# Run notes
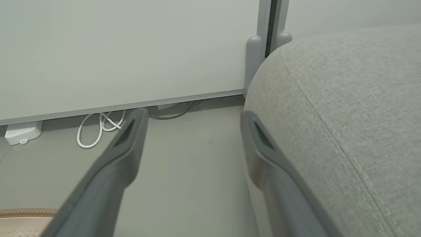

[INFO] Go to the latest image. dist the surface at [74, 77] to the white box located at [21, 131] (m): 0.27
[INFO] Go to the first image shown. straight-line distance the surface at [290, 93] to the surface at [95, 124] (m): 0.65
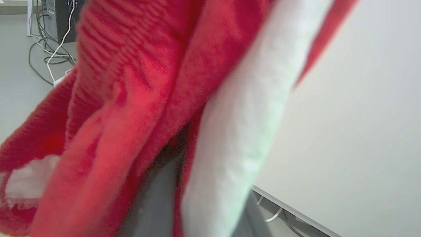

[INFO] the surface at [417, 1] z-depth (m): 0.40
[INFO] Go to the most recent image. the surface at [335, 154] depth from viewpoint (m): 0.57
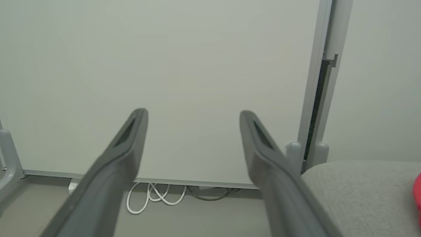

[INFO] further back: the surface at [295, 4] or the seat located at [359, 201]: surface at [295, 4]
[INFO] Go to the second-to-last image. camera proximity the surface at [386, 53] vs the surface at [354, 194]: surface at [386, 53]
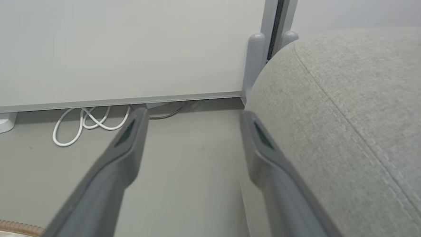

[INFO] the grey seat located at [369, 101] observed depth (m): 0.17
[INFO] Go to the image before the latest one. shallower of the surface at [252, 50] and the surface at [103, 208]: surface at [103, 208]
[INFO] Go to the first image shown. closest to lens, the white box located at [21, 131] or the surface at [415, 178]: surface at [415, 178]
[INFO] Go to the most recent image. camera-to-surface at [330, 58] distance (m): 0.23
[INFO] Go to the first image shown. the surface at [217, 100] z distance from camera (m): 0.79
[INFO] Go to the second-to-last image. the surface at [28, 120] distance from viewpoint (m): 0.72
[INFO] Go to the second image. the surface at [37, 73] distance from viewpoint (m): 1.14
